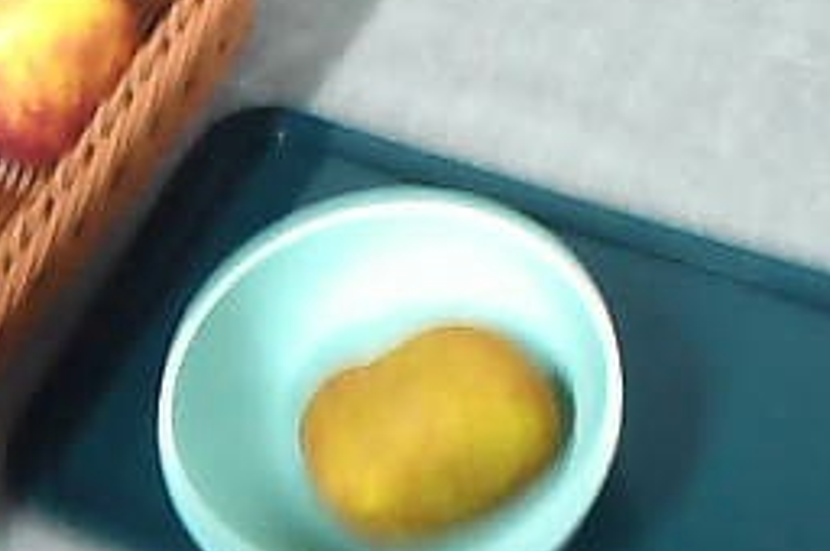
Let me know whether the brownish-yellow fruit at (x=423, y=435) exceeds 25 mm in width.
Yes.

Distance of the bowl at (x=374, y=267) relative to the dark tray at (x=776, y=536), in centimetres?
Roughly 13.4 cm.

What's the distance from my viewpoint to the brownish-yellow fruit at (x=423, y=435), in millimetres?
Roughly 374 mm.

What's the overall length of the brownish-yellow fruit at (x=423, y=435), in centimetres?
Roughly 6.8 cm.

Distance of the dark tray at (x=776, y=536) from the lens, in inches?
Roughly 15.7 in.

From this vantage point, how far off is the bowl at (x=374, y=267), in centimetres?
Roughly 41.8 cm.

